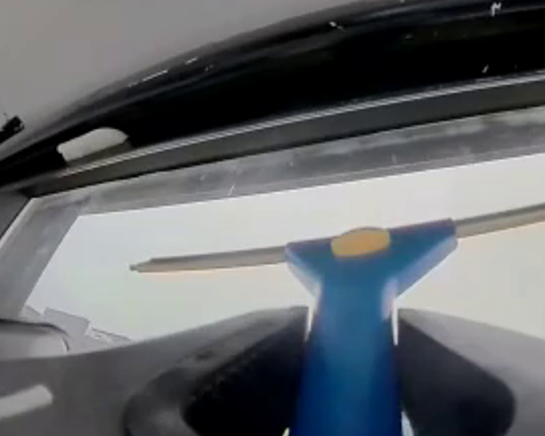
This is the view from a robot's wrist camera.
Prompt: depth of point <330, 396>
Roughly is fine.
Response: 0.09 meters

Prompt: Which has the lower depth value, point <394, 150> or point <527, 27>?
Response: point <527, 27>

Prompt: Distance of point <138, 152> from the lens? Roughly is fine.
Response: 0.22 meters

Prompt: How far off is point <188, 233> from whoever took this picture? Roughly is fine.
Response: 0.25 meters

Prompt: Tell me the distance between point <174, 140> and point <261, 140>. Roughly is fine.
Response: 0.09 meters

Prompt: please estimate depth for point <261, 140>
Roughly is fine.
Response: 0.26 meters

Prompt: If I drew a straight line from point <527, 27> to point <188, 233>, how long would it be? Roughly is fine.
Response: 0.27 meters

